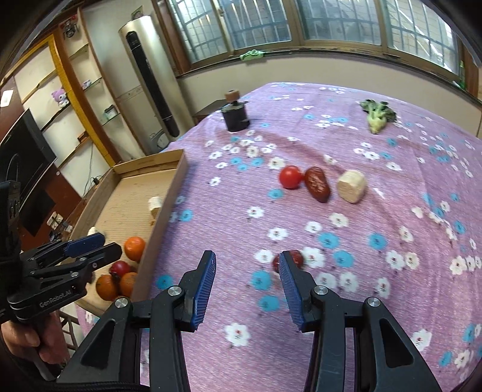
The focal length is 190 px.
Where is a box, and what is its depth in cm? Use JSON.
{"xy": [117, 210], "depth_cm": 29.7}
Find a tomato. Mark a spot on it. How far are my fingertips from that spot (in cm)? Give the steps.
Where the fingertips would meet: pixel (247, 259), depth ~ 12.9 cm
Tomato: pixel (290, 176), depth ~ 23.1 cm
Forward = object depth - fingertip depth = 23.1 - 12.9 = 10.2 cm
Right of the fingertips ~ 5.6 cm
Down from the fingertips ~ -7.7 cm
Straight-line distance = sqrt(forward**2 + right**2 + down**2) = sqrt(10.2**2 + 5.6**2 + (-7.7)**2) = 14.0 cm
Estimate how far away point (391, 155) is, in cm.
23.6
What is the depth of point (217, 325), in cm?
15.3
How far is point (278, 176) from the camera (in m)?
0.246
